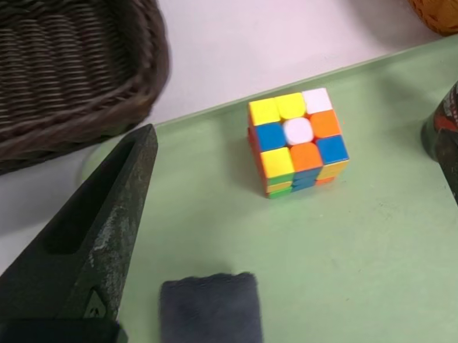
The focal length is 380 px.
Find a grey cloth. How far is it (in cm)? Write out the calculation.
Location: (210, 309)
Edge pixels: (160, 315), (259, 311)
Apparent size = √((259 − 160)² + (315 − 311)²) = 99 px
True size ≈ 6.1 cm
Depth = focal length × true size / apparent size = 380 × 6.1 / 99 = 23.4 cm
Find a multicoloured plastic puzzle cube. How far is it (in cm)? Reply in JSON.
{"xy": [295, 139], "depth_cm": 24.8}
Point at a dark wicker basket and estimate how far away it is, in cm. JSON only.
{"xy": [31, 47], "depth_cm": 31.9}
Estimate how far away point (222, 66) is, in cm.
33.6
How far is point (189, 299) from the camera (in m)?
0.224
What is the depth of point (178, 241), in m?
0.278
